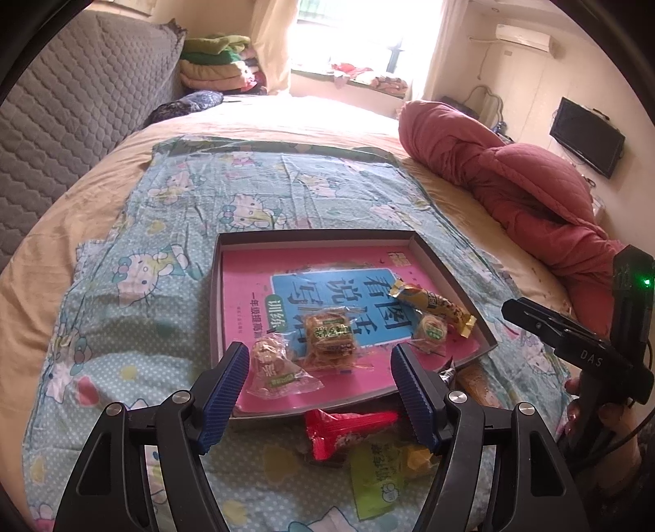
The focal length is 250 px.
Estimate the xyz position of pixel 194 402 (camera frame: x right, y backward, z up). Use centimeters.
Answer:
(-4.3, -7.0, -4.1)

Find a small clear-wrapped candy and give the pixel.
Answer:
(272,364)

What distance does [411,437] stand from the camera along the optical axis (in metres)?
0.177

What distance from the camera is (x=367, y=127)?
1.012 metres

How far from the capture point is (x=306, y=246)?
0.347 meters

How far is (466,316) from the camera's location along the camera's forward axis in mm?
279

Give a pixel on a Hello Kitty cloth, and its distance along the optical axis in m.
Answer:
(254, 197), 0.421 m

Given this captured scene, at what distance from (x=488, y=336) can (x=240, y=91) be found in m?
1.876

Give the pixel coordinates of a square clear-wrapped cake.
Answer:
(330, 334)

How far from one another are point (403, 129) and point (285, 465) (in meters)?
0.952

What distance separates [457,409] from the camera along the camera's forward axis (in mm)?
67

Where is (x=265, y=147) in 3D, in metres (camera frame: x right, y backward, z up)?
(-0.146, -0.574, 0.343)

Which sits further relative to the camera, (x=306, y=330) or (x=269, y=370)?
(x=306, y=330)

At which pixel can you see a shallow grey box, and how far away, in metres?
(317, 236), 0.345 metres

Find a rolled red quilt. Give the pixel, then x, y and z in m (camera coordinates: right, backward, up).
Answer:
[512,180], at (0.562, -0.549, 0.296)

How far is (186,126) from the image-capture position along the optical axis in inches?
26.06

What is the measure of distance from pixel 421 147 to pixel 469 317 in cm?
68.3

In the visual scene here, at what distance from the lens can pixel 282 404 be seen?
0.640ft

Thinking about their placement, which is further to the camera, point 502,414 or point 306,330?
point 306,330

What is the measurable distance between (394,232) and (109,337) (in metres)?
0.409

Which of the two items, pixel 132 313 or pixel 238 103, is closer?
pixel 132 313

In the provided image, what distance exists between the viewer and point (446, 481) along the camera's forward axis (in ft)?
0.135

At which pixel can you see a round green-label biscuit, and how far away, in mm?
(432, 330), 255 mm
